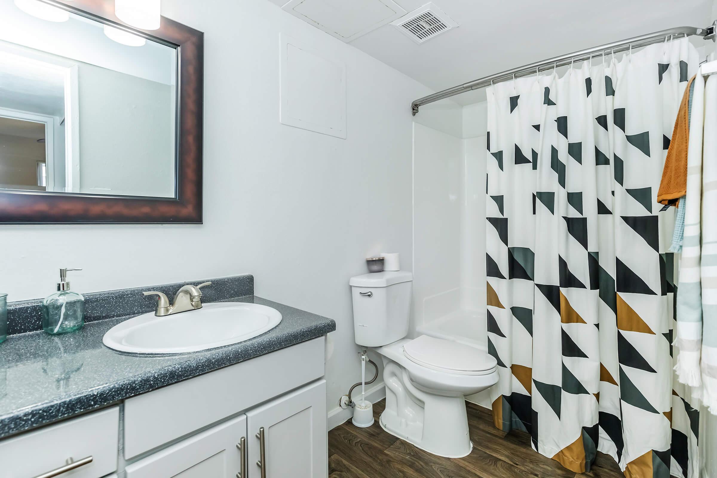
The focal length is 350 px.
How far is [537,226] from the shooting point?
1.75 metres

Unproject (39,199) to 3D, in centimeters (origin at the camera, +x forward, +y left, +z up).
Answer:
(104, 95, 12)

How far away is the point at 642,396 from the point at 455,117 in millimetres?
2277

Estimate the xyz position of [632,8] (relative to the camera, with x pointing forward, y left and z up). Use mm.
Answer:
(1664, -1309, 1101)

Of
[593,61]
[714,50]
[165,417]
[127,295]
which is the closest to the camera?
[165,417]

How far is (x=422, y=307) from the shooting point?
2.57 meters

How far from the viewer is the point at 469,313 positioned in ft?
9.87

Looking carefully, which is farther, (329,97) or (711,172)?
(329,97)

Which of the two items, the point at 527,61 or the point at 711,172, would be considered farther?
the point at 527,61

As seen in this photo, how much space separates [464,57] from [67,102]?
204 centimetres

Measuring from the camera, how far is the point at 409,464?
5.44 feet

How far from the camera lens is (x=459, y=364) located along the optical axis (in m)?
1.68

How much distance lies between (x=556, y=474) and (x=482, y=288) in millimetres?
1562

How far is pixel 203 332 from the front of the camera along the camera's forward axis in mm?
1220

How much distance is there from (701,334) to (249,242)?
63.7 inches

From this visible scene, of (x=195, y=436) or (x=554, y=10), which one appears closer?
(x=195, y=436)

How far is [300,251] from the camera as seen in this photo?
1777 millimetres

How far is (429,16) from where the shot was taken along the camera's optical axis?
68.2 inches

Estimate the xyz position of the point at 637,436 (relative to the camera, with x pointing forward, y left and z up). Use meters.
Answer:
(1.52, -1.21, -0.86)

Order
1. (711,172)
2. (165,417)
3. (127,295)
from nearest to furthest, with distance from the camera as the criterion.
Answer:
(165,417), (711,172), (127,295)

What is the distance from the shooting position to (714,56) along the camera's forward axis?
3.91ft

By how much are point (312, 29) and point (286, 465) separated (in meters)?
1.93

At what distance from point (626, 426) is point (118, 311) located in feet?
6.94
